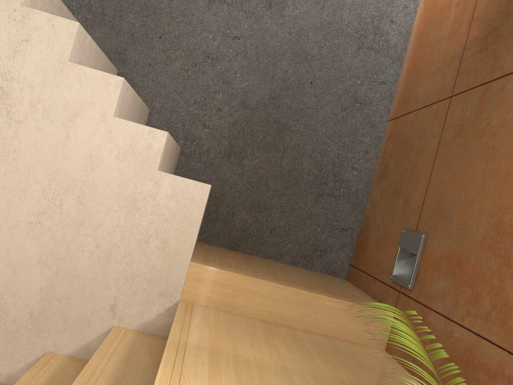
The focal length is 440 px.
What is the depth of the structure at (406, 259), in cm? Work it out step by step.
Opposite edges: (416, 231), (402, 285)
Physical span ≈ 26.5 cm
Apparent span = √((416 - 402)² + (285 - 231)²) = 56 px
Depth = focal length × physical span / apparent span = 440 × 26.5 / 56 = 208.2 cm
